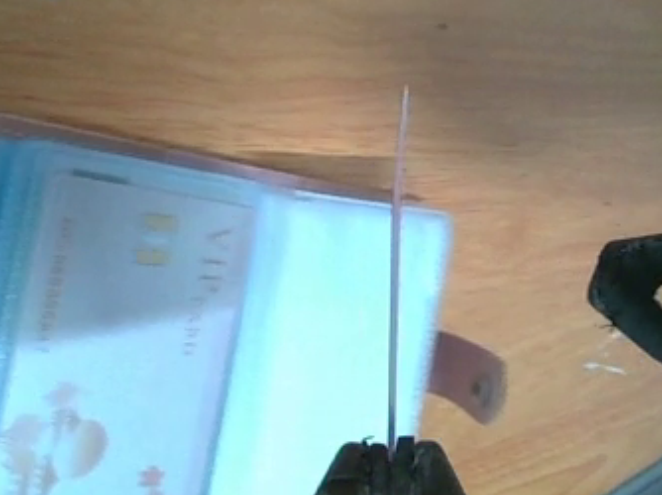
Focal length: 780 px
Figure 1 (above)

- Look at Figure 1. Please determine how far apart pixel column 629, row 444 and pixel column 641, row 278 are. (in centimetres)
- 27.5 centimeters
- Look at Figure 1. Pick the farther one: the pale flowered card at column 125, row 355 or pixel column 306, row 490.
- pixel column 306, row 490
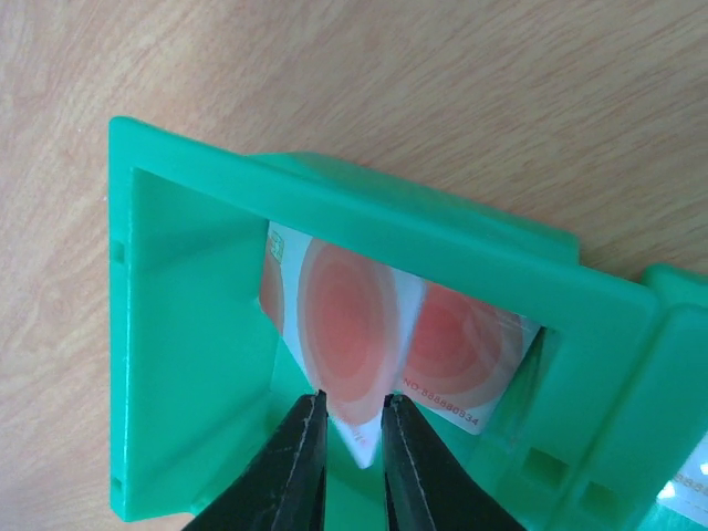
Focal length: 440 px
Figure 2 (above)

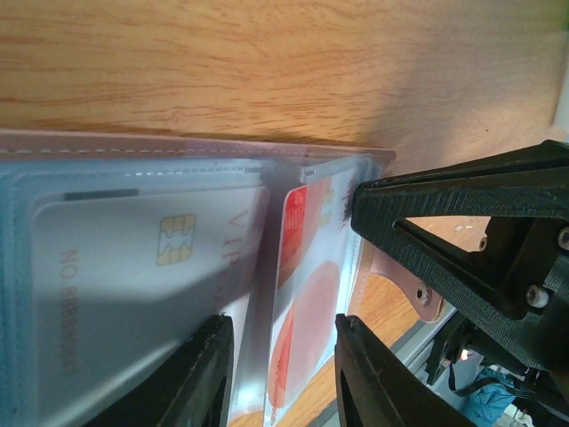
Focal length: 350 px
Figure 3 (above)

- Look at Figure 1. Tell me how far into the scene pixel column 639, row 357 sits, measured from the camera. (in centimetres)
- 39.6 centimeters
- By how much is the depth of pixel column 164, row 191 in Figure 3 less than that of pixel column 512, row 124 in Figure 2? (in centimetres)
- 6.0 centimeters
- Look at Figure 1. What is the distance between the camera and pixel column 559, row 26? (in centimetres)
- 29.2 centimeters
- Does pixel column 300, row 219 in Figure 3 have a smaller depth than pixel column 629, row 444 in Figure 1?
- yes
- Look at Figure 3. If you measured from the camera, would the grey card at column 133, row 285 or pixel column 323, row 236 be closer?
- the grey card at column 133, row 285
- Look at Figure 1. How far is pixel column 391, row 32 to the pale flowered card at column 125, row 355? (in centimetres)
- 12.2 centimeters
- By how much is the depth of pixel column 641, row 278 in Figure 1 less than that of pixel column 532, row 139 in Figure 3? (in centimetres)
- 18.3 centimeters
